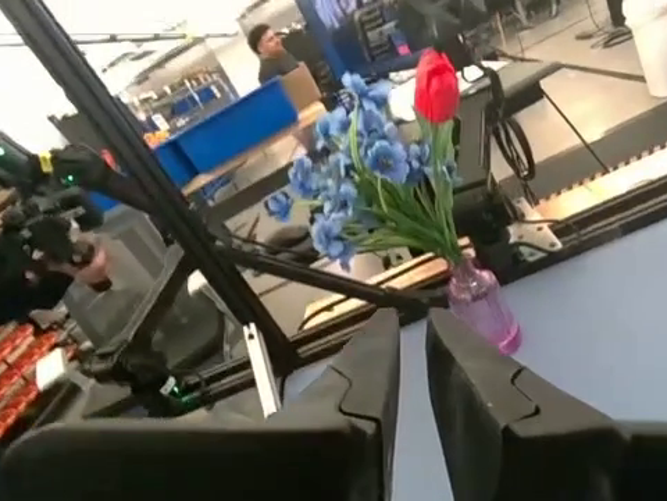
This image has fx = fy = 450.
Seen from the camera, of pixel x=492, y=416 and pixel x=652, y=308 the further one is pixel x=652, y=308.
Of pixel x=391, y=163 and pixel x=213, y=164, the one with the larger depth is pixel x=213, y=164.
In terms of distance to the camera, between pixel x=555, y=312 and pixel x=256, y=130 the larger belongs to pixel x=256, y=130.
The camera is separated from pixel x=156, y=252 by one hundred ninety-three centimetres.
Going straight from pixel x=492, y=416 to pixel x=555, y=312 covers fifty-three centimetres.
